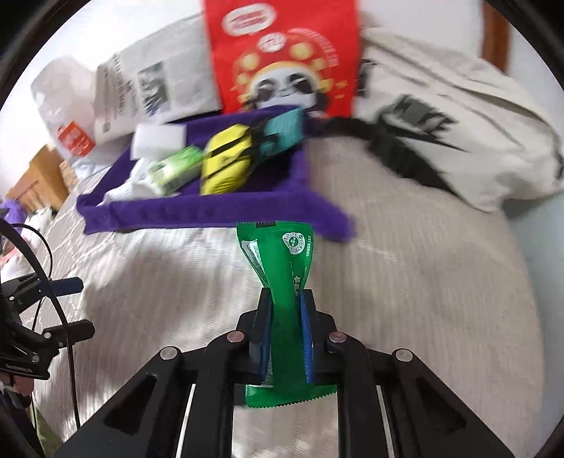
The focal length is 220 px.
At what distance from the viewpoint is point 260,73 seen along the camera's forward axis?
0.868ft

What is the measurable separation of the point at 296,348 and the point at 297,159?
18.8 centimetres

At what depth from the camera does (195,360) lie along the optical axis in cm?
6.8

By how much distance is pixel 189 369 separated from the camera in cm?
6.3

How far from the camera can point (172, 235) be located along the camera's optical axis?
0.218 meters

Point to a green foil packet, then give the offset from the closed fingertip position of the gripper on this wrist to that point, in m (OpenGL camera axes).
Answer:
(279, 254), offset (-0.006, 0.027, 0.000)

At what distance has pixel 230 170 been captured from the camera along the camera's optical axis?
0.205 m

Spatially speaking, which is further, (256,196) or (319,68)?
(319,68)

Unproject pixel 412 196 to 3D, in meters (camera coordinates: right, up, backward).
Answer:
(0.156, 0.053, -0.231)

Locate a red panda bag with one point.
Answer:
[282, 53]

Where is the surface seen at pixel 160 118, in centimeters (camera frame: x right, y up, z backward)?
(-24.0, 23.1, -31.6)

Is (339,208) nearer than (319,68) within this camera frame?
Yes

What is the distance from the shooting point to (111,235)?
0.230 metres

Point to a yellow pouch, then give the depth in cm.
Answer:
(226, 166), 21.6 cm

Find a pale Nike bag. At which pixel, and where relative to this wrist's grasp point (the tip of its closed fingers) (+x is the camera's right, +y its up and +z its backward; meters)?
(441, 123), offset (0.191, 0.180, -0.060)

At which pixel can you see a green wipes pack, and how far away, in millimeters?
[176,169], 245 millimeters

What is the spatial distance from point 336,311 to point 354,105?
0.311 meters

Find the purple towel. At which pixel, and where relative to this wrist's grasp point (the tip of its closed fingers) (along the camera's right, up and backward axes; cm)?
(197, 213), offset (-9.1, 6.2, -7.7)

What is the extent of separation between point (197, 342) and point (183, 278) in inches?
2.50

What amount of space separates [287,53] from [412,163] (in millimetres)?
241

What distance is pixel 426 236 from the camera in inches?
7.70

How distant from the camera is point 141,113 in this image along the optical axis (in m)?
0.299

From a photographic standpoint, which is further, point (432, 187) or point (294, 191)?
point (432, 187)
